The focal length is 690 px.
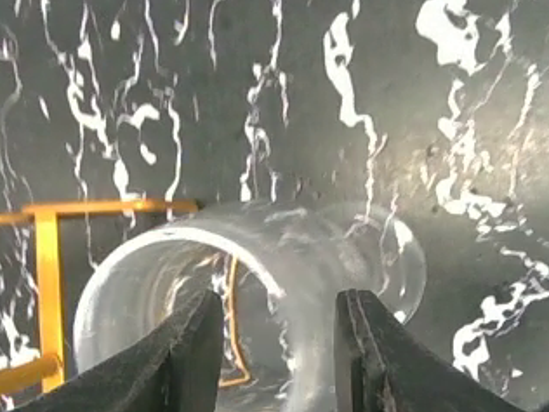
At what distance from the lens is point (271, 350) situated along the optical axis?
340 mm

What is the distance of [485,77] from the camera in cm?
30.5

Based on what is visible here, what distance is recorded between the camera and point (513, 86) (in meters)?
0.301

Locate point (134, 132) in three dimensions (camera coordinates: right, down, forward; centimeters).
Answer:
(-7.3, -3.8, 36.5)

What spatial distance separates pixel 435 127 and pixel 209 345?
0.200 meters

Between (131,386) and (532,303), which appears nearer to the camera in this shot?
(131,386)

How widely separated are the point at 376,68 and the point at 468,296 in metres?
0.114

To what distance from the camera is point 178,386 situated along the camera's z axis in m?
0.109

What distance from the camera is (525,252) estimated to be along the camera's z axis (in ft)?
0.981

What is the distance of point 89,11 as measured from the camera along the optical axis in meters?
0.373

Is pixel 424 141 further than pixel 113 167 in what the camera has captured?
No

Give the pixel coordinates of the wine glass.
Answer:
(310, 285)

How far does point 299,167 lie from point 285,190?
13 millimetres

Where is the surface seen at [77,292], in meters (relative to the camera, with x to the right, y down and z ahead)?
(-0.107, 0.047, 0.376)

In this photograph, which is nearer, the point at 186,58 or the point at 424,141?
the point at 424,141

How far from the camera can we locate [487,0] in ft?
0.998

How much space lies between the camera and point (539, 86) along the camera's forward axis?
11.68 inches

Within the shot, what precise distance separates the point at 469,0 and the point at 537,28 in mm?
33
